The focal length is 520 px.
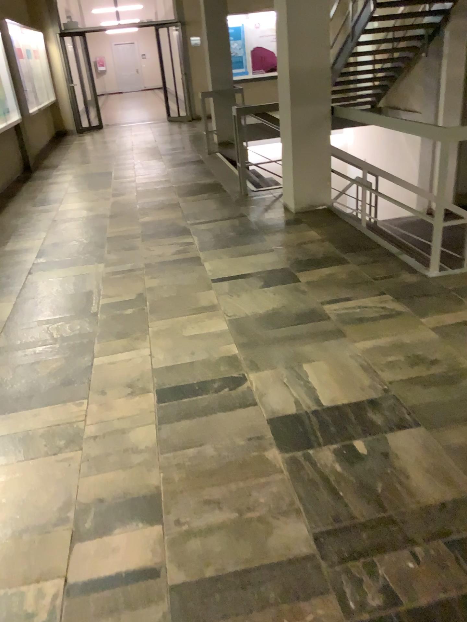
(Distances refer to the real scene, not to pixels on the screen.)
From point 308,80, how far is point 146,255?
2099 mm

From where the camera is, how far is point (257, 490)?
5.91 feet

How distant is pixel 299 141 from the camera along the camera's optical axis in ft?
15.4

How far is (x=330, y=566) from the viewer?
1513mm

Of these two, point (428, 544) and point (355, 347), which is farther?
point (355, 347)

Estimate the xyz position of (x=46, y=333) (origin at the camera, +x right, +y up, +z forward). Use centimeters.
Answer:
(-111, -17, 308)

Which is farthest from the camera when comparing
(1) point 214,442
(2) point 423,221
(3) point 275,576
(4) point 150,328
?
(2) point 423,221

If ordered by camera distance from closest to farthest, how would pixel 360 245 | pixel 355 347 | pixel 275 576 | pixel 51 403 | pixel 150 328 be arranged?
pixel 275 576 < pixel 51 403 < pixel 355 347 < pixel 150 328 < pixel 360 245

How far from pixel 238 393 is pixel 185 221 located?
2.80 metres

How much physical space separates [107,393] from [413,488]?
141 cm

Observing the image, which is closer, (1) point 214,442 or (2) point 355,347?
(1) point 214,442

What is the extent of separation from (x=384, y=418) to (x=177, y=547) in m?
0.97

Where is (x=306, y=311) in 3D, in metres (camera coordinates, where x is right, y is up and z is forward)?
(0.43, -0.04, 3.01)

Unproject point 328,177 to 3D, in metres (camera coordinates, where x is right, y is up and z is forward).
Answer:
(0.89, 1.18, 4.78)

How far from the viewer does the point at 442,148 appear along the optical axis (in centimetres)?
303

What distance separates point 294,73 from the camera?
4488mm

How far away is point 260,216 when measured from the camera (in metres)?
4.78

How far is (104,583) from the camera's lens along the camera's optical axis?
1532 mm

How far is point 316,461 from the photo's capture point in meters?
1.90

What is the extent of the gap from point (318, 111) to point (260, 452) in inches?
138

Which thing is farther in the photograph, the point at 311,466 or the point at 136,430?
the point at 136,430

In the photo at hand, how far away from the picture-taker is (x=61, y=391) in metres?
2.50

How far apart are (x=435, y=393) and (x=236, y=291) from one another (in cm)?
150
